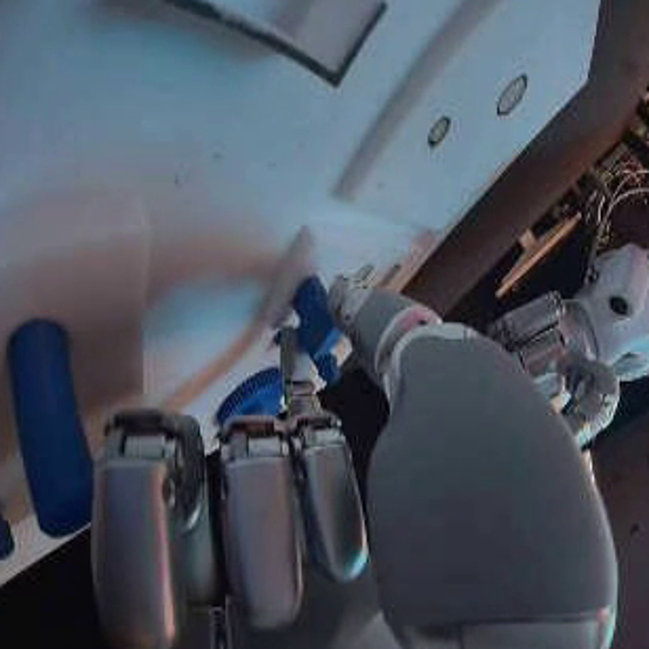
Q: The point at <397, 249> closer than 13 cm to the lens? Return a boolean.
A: false
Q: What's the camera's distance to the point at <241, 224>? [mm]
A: 95 mm
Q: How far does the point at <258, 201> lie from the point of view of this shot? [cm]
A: 9.3 cm
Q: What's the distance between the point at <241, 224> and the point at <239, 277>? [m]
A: 0.022 m
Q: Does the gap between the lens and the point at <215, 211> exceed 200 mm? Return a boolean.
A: false
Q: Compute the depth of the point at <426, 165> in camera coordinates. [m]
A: 0.122 m
